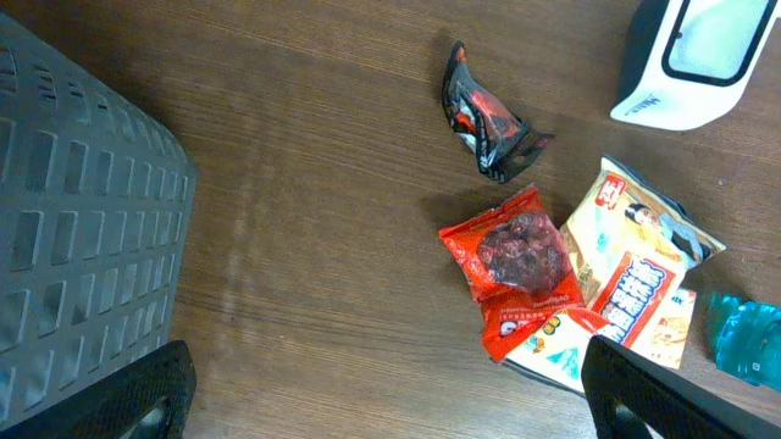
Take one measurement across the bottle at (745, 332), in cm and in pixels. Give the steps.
True size ~ 7.3 cm
Endpoints: (745, 303), (745, 379)
Size in the image = 379 - 303 = 76 px
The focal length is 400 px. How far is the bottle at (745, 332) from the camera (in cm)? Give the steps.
Distance from the camera = focal length * true size / size in the image = 400 * 7.3 / 76 = 38.4 cm
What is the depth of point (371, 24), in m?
0.397
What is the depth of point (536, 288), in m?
0.356
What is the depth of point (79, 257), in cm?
21.3
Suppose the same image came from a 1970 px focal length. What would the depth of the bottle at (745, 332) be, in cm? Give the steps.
Distance from the camera = focal length * true size / size in the image = 1970 * 7.3 / 76 = 189.2 cm
